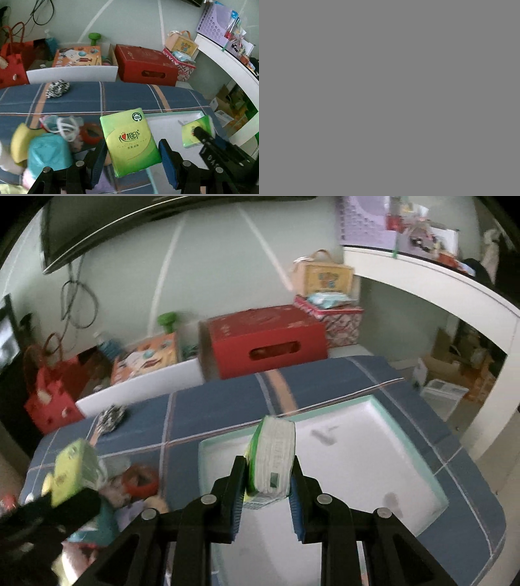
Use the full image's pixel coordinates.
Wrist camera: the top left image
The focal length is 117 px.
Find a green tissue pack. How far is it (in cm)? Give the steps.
Location: (131, 142)
Endpoints: (107, 147), (152, 135)
Size in the image = √((152 − 107)² + (147 − 135)²) = 47 px
True size ≈ 4.5 cm
Depth = focal length × true size ÷ size in the image = 117 × 4.5 ÷ 47 = 11.2 cm
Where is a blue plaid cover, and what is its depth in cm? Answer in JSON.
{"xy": [124, 97], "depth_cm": 39.8}
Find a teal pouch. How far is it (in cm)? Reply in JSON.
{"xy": [47, 152], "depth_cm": 14.5}
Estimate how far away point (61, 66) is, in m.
0.41
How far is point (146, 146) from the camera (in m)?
0.10
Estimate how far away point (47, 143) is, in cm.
15.4
